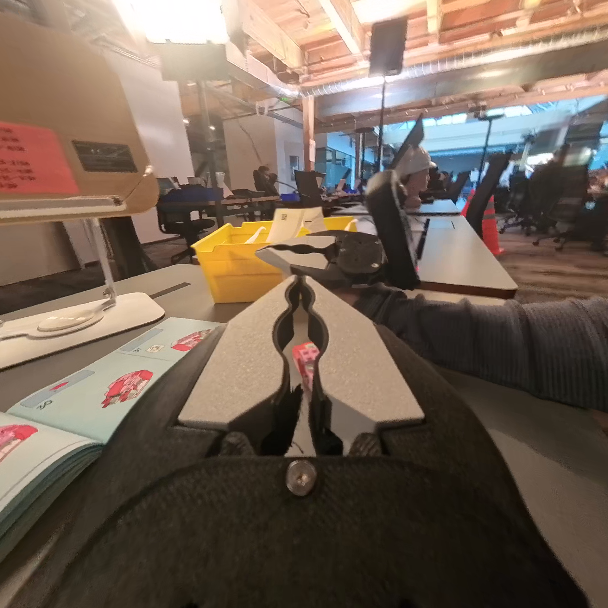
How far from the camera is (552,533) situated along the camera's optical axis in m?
0.136

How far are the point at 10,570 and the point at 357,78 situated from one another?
20.803 ft

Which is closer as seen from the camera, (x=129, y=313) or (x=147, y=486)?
(x=147, y=486)

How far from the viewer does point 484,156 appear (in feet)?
15.626

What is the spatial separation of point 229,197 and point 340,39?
4.588 meters

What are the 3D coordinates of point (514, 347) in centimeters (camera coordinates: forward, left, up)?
(22.6, -18.6, -3.9)

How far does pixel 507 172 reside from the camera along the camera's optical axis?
4503 millimetres

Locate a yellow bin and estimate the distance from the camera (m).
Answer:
(237, 263), 0.397 m

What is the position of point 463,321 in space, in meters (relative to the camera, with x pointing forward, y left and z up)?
(0.246, -0.154, -0.017)

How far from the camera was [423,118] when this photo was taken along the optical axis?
0.831 metres

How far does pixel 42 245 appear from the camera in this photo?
120.50 inches

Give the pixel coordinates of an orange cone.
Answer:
(486, 224)

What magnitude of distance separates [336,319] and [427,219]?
4.821 ft

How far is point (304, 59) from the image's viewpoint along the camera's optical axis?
16.266 ft

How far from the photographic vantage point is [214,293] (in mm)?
426

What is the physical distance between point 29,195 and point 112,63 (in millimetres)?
5488

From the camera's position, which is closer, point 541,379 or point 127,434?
point 127,434

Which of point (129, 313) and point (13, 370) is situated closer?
point (13, 370)

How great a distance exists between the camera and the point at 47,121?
32.7cm
